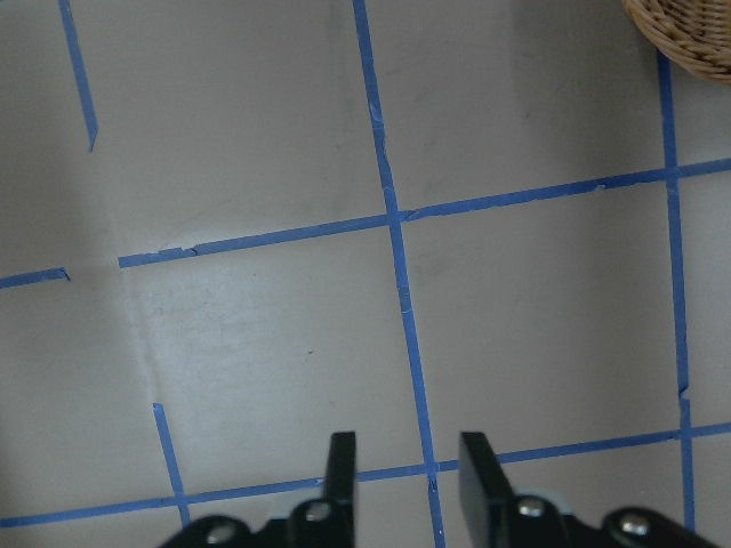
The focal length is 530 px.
fingertip distance (the basket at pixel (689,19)) (meters): 0.44
